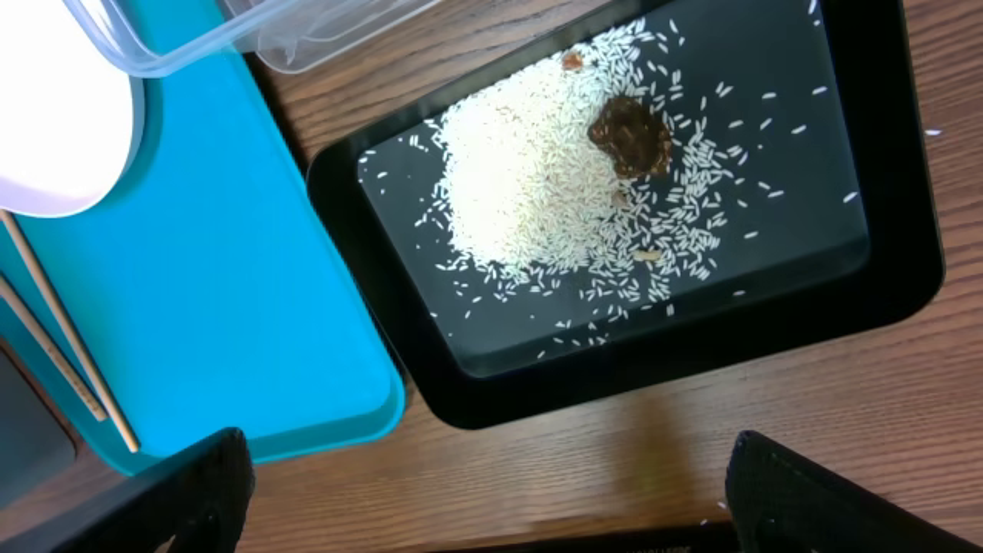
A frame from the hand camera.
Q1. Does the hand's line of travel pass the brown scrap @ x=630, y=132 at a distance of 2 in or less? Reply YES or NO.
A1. NO

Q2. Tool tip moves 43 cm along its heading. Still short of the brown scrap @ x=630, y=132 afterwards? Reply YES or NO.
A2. NO

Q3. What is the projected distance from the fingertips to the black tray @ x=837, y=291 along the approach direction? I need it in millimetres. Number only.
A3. 170

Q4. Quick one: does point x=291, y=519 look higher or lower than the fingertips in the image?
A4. lower

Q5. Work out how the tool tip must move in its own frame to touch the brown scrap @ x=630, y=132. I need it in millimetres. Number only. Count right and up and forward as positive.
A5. (67, 34, 174)

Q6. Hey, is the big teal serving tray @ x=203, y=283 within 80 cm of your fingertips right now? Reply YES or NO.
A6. YES

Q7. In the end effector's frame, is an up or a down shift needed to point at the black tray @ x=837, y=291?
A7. down

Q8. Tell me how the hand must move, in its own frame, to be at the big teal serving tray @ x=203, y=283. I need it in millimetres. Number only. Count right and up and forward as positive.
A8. (-201, -79, 240)

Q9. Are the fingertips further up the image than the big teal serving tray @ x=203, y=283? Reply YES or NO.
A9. NO

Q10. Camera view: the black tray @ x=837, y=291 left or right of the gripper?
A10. right

